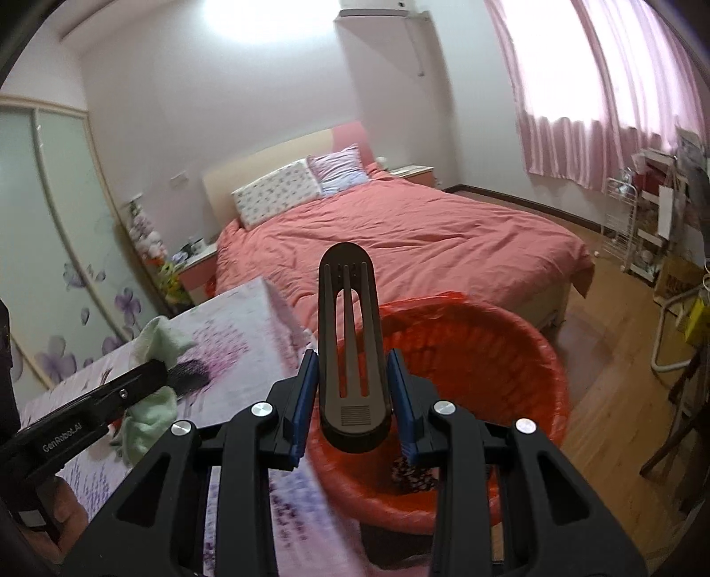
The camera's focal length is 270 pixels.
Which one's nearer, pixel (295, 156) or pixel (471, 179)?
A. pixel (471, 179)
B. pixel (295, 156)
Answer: B
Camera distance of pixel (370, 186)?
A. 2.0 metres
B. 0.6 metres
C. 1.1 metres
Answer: A
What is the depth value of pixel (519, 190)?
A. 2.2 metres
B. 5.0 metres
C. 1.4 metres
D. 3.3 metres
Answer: A
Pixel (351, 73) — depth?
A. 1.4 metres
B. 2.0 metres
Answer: B
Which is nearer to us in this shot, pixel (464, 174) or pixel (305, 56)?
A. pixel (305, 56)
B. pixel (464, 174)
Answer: A
